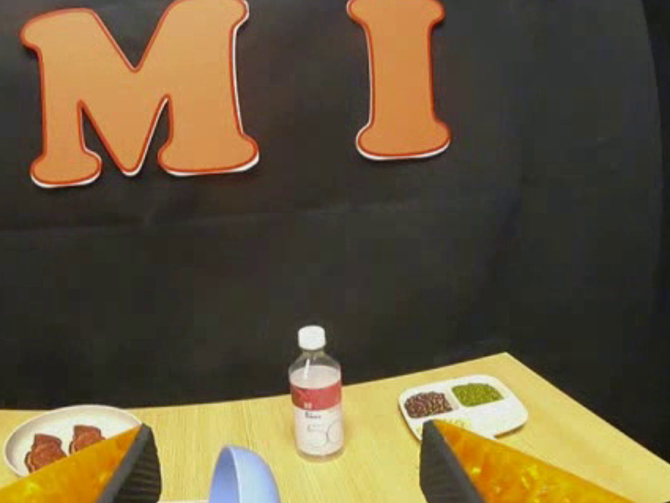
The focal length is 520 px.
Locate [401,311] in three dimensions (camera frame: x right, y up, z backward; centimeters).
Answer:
(10.4, -10.7, -79.6)

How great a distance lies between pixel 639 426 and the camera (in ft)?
2.994

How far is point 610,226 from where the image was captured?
817 mm

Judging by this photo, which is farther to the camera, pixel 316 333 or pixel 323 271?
pixel 323 271

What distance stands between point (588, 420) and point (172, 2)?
33.23 inches

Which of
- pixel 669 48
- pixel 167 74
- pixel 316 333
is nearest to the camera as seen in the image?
pixel 316 333

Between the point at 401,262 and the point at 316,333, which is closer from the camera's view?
the point at 316,333

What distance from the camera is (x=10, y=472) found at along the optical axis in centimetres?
48.5

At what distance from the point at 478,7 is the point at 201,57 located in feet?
1.448

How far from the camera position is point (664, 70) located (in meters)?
0.748

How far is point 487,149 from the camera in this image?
29.99 inches

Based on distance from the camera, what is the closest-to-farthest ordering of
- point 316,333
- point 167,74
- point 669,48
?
point 316,333
point 167,74
point 669,48

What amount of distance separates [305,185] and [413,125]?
7.49 inches

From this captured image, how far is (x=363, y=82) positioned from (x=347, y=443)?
1.824ft

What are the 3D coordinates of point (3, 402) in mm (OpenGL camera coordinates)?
(-550, -308, -711)

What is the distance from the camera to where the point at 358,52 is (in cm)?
68.7

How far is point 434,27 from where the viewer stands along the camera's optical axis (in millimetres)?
701

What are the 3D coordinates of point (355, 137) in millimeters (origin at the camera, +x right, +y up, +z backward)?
(31, 184, -717)

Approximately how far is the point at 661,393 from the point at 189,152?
1.020 m

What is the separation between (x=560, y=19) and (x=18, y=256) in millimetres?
970

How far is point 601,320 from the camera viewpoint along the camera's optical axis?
0.862 m

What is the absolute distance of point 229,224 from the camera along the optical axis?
71.1 cm

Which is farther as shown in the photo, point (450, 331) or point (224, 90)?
point (450, 331)
